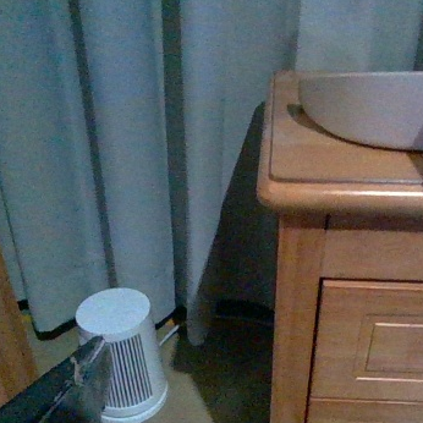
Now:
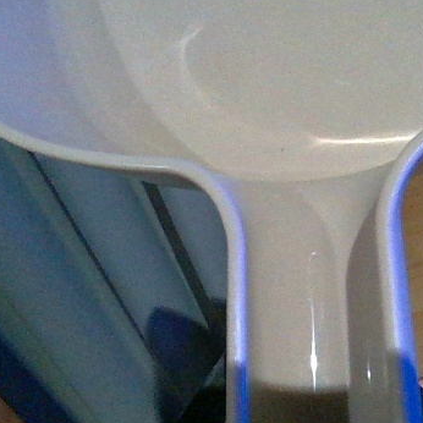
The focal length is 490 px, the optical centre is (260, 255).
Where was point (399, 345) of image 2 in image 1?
moved
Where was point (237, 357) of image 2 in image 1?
moved
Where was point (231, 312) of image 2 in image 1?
moved
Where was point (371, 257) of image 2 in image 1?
moved
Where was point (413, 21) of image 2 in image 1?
out of view
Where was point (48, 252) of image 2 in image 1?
[50, 91]
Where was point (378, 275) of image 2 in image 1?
moved
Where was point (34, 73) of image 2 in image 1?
out of view
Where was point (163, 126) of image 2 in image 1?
out of view
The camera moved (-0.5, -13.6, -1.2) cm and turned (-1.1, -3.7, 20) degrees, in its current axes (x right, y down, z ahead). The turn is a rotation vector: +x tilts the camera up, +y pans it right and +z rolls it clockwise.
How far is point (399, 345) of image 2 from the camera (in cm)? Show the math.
Same point in image 1: it moved, so can't triangulate
Depth by eye ≈ 7.3 cm
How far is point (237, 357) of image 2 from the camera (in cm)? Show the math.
Same point in image 1: it moved, so can't triangulate
Depth by eye ≈ 7.7 cm
